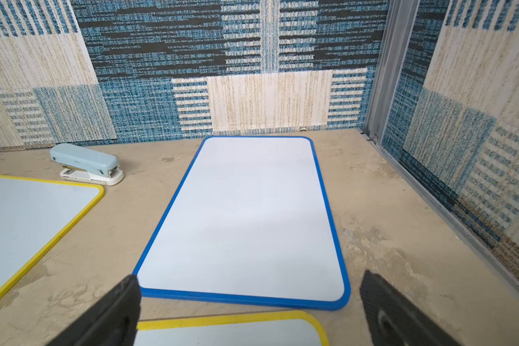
### From the camera's perspective, if the gripper moves sideways to knock the pale blue stapler aside, is the gripper side closest to the pale blue stapler its left or right?
left

### Would a leftward sideways sweep of the gripper, in the camera's view, be the direction that could clip the pale blue stapler?
yes

